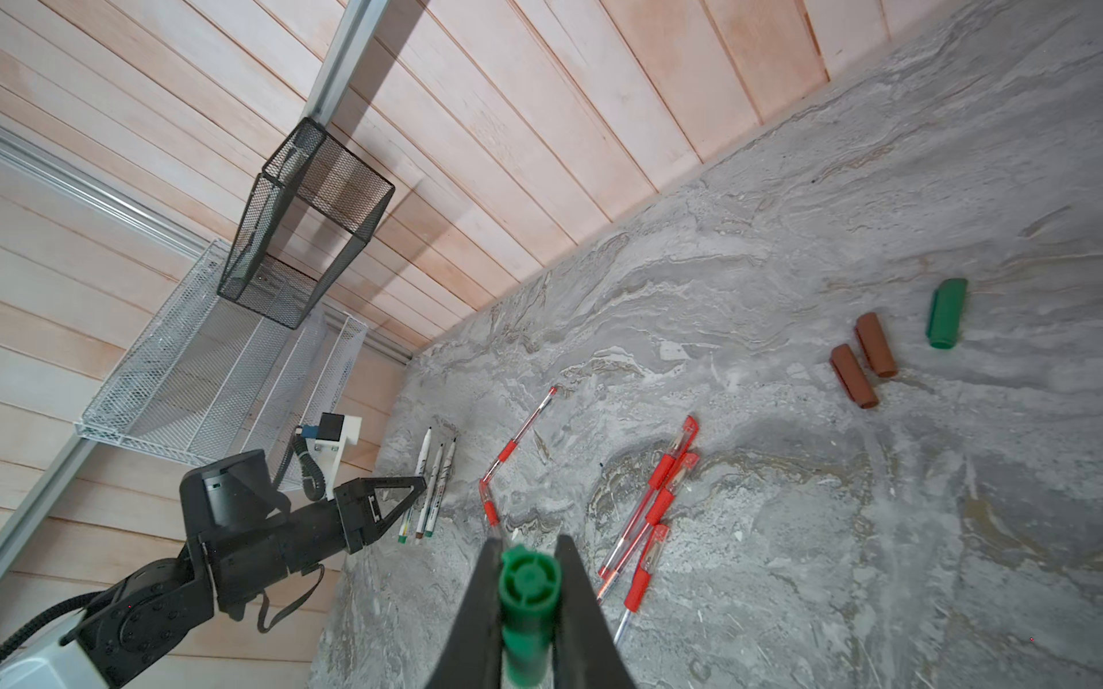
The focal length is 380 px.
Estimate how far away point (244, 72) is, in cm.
50.5
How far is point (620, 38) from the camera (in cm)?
41.4
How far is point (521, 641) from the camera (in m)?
0.074
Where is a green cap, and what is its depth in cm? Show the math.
Position in the image: (947, 313)
Endpoints: (939, 348), (952, 278)
Size in pixels = √((952 - 939)² + (348 - 278)²) = 71 px
True size ≈ 4.3 cm
Depth = focal length × true size / size in pixels = 380 × 4.3 / 71 = 23.0 cm
